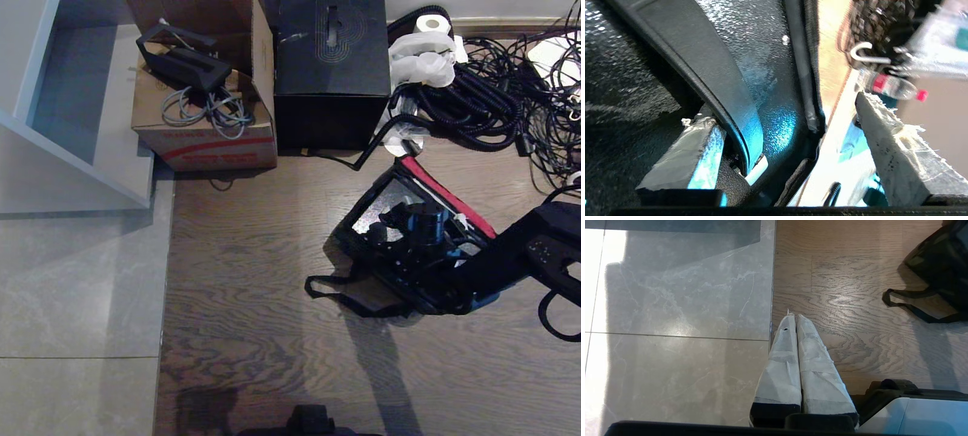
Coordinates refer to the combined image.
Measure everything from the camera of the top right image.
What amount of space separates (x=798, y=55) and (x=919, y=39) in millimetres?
329

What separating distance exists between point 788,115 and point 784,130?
1.43 inches

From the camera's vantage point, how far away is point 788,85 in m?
0.431

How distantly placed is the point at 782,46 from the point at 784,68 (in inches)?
1.89

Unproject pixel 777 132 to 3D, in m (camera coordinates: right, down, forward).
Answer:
(0.003, 0.054, 0.451)

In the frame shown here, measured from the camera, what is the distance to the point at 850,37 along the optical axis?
557mm

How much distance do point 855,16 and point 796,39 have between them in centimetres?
25.1

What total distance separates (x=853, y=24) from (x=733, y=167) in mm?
491

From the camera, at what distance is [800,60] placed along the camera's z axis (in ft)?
1.410

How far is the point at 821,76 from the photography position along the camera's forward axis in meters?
0.530

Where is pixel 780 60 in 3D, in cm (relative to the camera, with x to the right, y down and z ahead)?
(0.9, -9.7, 38.3)

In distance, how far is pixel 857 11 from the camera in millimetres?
531

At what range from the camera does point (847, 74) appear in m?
0.636

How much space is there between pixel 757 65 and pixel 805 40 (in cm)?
14.0

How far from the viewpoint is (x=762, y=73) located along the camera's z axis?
1.184 ft

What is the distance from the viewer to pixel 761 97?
378 millimetres

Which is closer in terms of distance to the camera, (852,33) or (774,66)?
(774,66)

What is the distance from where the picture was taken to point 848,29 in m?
0.539

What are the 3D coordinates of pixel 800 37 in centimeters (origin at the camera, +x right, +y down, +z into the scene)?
(5.1, -15.1, 40.1)
